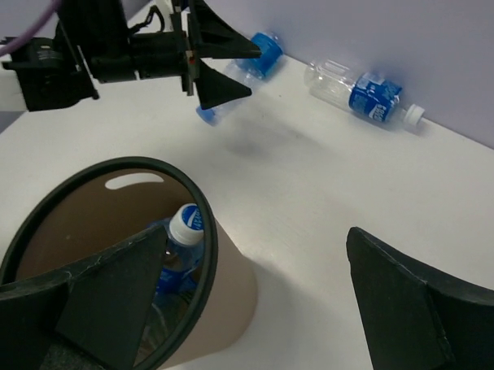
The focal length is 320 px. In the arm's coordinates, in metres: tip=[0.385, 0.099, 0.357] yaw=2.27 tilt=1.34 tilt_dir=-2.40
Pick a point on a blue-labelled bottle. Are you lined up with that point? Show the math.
Blue-labelled bottle: pixel (366, 93)
Where the gripper would land if lowered straight down: (303, 314)
Error right in the image ≈ 0.121 m
Error up in the image ≈ 0.324 m
Image right, in the arm's axes = (cos(yaw), sin(yaw)) = (cos(2.27), sin(2.27)) = (-0.644, 0.765)
Image up, in the arm's axes = (-sin(yaw), cos(yaw)) = (-0.765, -0.644)
Move = error right * image right + error up * image up = 0.121 * (-0.644, 0.765) + 0.324 * (-0.765, -0.644) = (-0.326, -0.116) m
Goal = tip + move = (0.385, 0.099) + (-0.326, -0.116) = (0.059, -0.017) m
Length of the move = sqrt((-0.326)^2 + (-0.116)^2) = 0.346 m
Lined up (within 0.02 m)? 0.346 >= 0.02, so no
